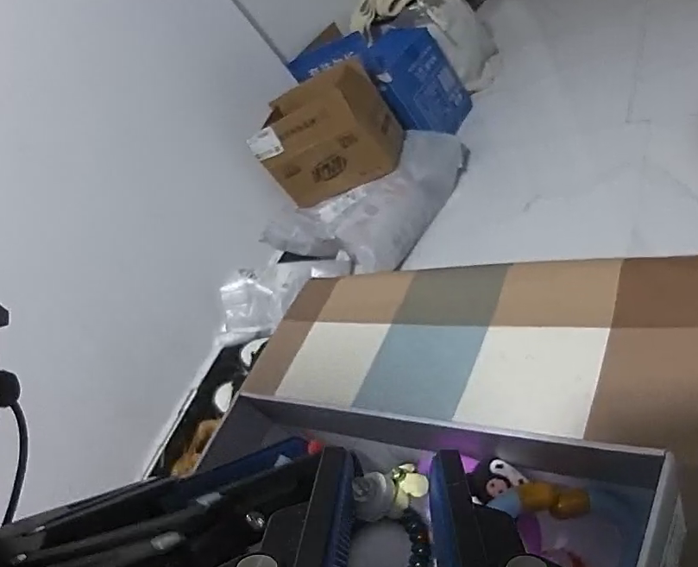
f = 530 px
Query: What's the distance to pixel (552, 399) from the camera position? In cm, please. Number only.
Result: 20.8
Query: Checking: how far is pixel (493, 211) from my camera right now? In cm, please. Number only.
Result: 103.8
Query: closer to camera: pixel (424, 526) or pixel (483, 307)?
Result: pixel (424, 526)
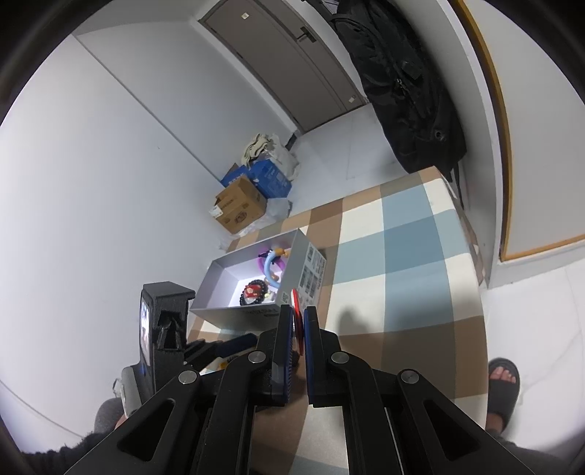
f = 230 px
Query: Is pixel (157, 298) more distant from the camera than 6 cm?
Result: Yes.
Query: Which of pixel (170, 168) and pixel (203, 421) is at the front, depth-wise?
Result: pixel (203, 421)
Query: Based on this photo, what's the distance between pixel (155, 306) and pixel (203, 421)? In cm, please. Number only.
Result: 9.3
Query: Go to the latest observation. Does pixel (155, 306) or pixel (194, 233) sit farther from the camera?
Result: pixel (194, 233)
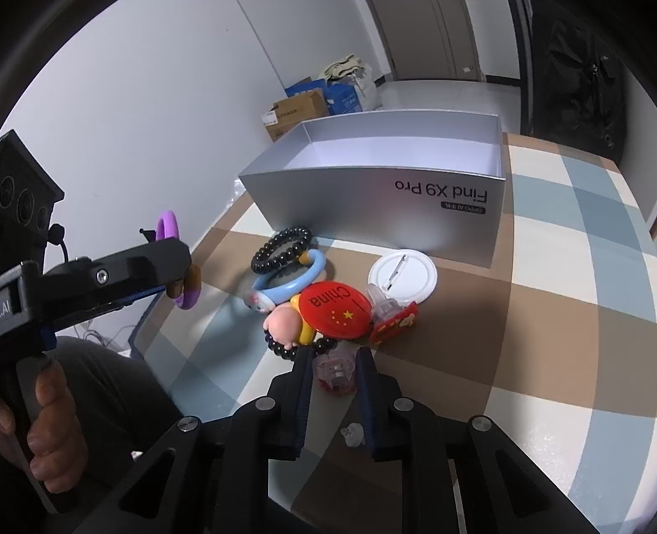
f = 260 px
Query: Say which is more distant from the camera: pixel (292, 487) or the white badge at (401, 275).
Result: white badge at (401, 275)
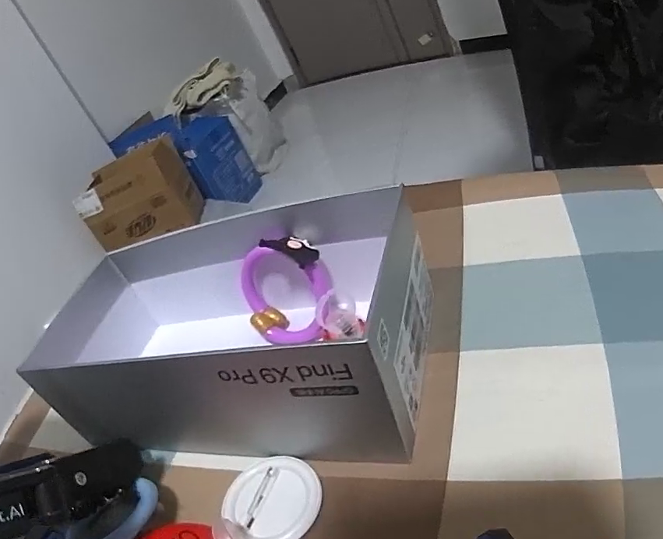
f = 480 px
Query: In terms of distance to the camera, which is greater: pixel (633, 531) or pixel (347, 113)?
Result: pixel (347, 113)
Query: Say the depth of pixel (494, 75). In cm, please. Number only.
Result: 184.4
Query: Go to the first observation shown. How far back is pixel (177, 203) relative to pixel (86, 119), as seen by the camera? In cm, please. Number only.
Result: 15.0
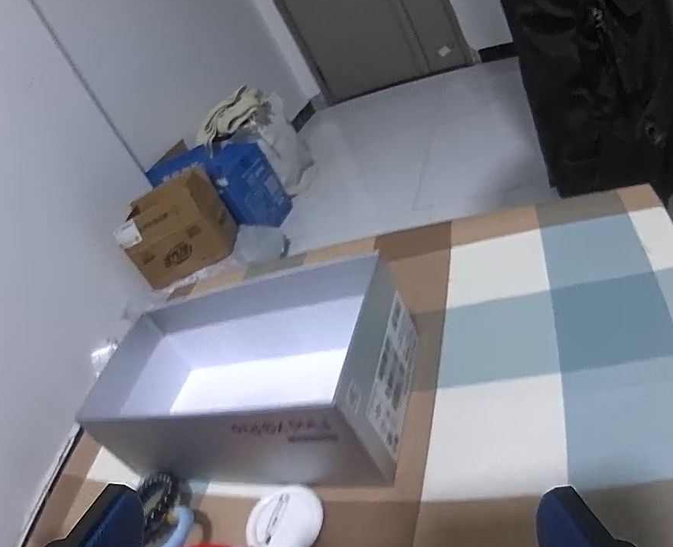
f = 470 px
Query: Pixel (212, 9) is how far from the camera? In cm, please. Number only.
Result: 189.9
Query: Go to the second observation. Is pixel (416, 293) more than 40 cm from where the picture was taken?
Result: No.
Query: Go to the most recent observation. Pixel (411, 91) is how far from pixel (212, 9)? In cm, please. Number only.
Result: 104.1
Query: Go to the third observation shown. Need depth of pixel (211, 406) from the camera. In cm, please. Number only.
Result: 13.7
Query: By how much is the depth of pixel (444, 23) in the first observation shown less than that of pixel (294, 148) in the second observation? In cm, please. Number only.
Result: 89.1
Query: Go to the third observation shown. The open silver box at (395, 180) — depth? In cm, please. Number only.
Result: 12.4
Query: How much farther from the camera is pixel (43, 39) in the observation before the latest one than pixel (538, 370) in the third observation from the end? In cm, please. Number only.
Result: 102.4
